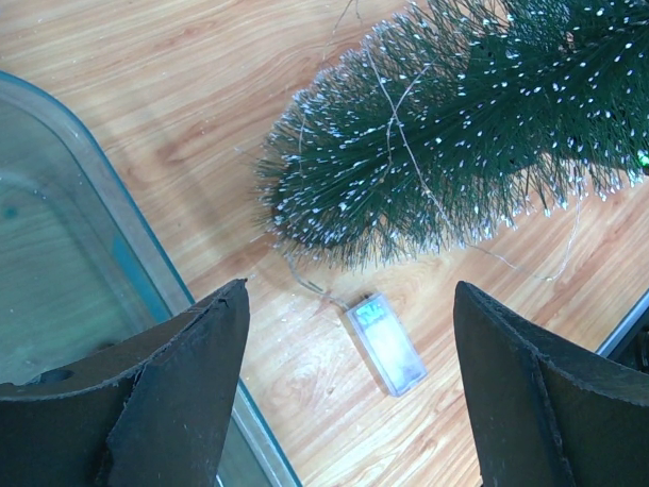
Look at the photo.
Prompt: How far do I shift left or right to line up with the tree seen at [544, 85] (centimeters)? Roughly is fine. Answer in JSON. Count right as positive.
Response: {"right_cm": 7}

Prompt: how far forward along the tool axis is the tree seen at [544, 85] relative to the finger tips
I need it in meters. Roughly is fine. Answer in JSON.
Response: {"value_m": 0.06}

